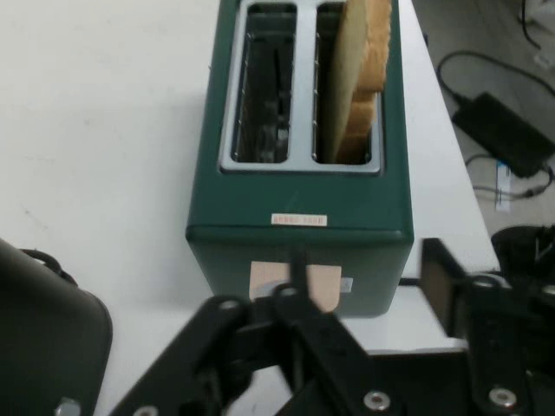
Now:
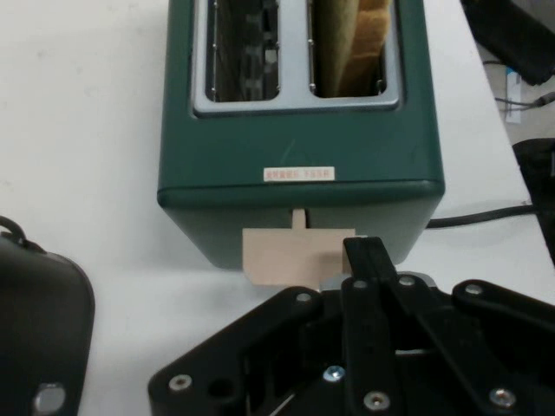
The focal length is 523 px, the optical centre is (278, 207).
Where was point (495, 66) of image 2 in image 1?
[486, 159]
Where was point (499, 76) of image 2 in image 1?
[490, 168]
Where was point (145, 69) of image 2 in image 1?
[174, 139]
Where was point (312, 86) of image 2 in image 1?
[314, 155]
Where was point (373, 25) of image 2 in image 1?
[362, 113]
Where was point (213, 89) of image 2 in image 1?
[236, 154]
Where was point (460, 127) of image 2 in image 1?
[441, 203]
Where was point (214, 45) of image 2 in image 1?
[239, 121]
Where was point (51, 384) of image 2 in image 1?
[70, 399]
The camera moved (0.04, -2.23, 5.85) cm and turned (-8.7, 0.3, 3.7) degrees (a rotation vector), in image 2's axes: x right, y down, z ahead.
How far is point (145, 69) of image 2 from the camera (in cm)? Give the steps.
In image 1: (174, 139)
Lens distortion: small
Without the rotation = (174, 139) rotated by (8.7, -0.3, -3.7) degrees = (161, 63)
Disparity in x = 161 - 145 = 16 px
Pixels from centre = 161 - 278 = -117 px
Depth = (focal length · move right - pixels from centre · move ahead) / disparity = (523 · 0.04 - (-117) · 5.85) / 16 = (20.92 - (-684.45)) / 16 = 705.37 / 16 = 44.1 cm
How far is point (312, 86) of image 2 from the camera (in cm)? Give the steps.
In image 1: (314, 155)
Lens distortion: small
Without the rotation = (314, 155) rotated by (8.7, -0.3, -3.7) degrees = (306, 71)
Disparity in y = 71 - 86 = -15 px
Pixels from centre = 71 - 207 = -136 px
Depth = (focal length · move down - pixels from centre · move ahead) / disparity = (523 · (-2.23) - (-136) · 5.85) / (-15) = (-1166.29 - (-795.6)) / (-15) = -370.69 / (-15) = 24.7 cm
